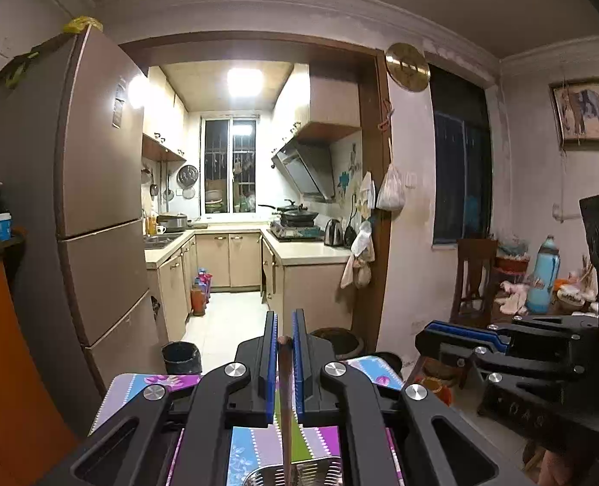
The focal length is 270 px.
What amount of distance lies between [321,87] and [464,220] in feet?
4.659

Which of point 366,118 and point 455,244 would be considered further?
point 455,244

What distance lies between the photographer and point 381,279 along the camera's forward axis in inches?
60.30

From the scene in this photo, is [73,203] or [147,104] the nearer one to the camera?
[73,203]

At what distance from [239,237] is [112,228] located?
2231 millimetres

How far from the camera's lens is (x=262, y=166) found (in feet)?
11.298

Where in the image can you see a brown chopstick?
[285,411]

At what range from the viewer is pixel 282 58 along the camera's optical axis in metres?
1.361

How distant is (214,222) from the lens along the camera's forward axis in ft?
10.405

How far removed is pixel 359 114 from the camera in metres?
1.597

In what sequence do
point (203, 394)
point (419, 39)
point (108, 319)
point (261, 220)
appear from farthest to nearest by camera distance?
point (261, 220) > point (419, 39) > point (108, 319) > point (203, 394)

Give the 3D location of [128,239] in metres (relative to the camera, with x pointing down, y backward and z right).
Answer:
(-0.015, -0.917, -0.692)

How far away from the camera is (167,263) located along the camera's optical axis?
5.528 feet

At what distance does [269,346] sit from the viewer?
3.65 inches

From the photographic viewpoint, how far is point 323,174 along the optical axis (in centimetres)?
223.9

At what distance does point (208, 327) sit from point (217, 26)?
2.365m

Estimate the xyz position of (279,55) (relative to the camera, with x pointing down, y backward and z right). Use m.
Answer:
(-1.143, -1.318, -0.102)

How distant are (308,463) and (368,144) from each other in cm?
162.8
